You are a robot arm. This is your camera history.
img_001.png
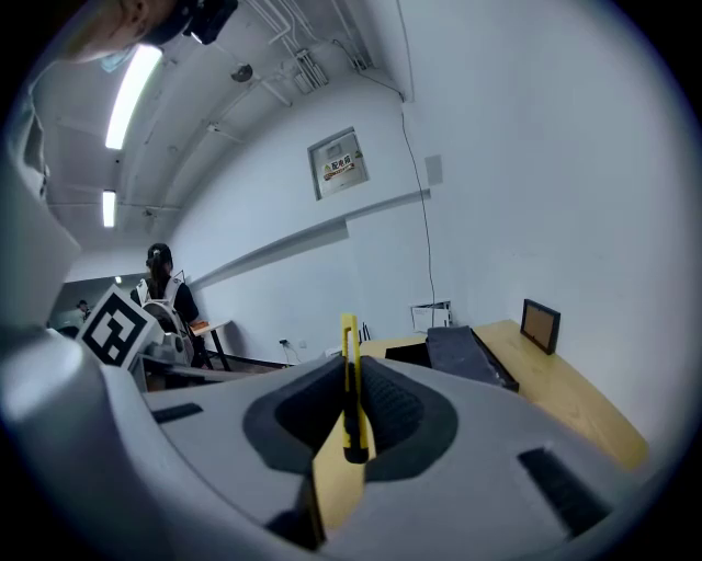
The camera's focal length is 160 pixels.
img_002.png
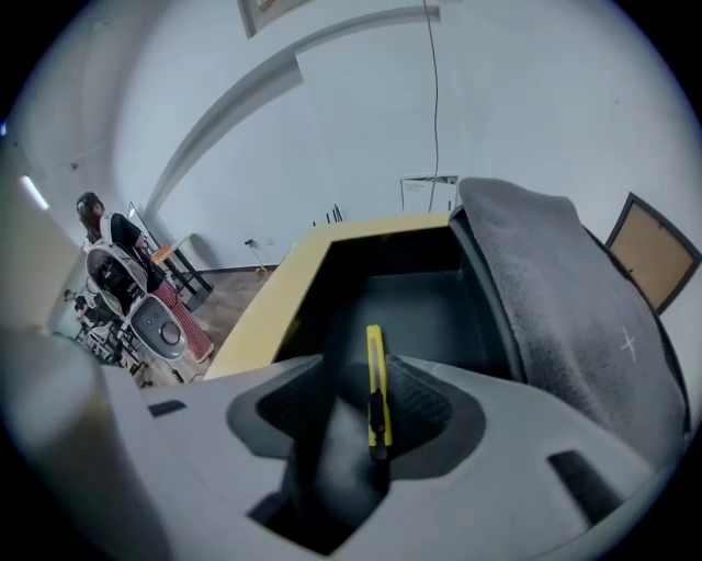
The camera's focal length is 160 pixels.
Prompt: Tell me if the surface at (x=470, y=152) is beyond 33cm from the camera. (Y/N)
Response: Y

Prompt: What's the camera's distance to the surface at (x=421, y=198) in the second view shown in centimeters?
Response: 72.6cm

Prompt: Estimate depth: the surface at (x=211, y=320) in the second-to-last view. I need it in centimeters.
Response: 247.3cm

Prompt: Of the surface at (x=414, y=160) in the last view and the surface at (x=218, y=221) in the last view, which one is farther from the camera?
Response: the surface at (x=218, y=221) in the last view

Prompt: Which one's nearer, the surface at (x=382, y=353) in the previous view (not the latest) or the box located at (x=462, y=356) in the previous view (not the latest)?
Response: the box located at (x=462, y=356) in the previous view (not the latest)

